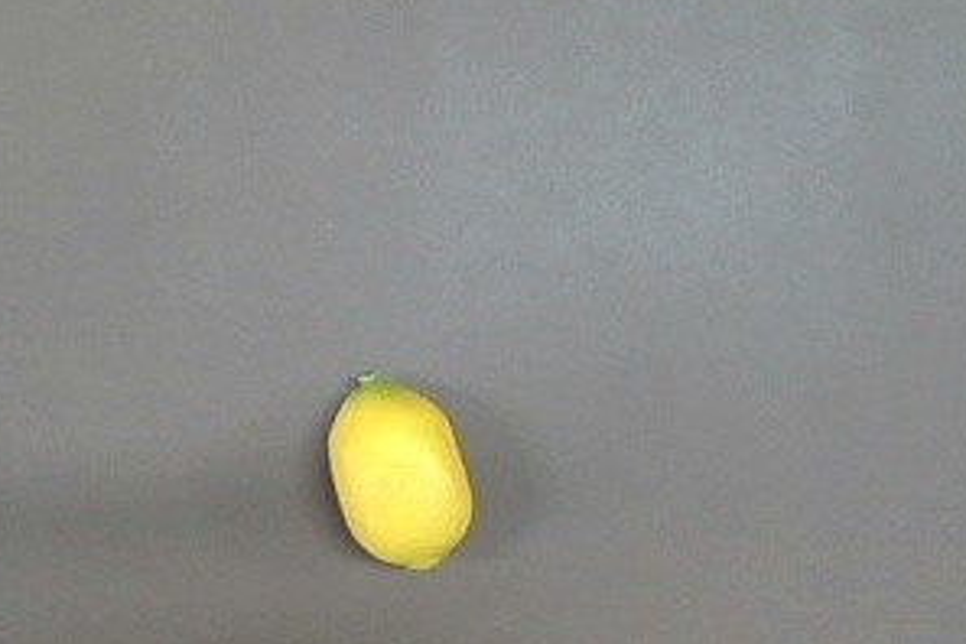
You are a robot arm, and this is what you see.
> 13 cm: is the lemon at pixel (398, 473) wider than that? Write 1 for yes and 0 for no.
0
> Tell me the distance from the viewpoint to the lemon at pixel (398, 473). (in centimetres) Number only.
55.8
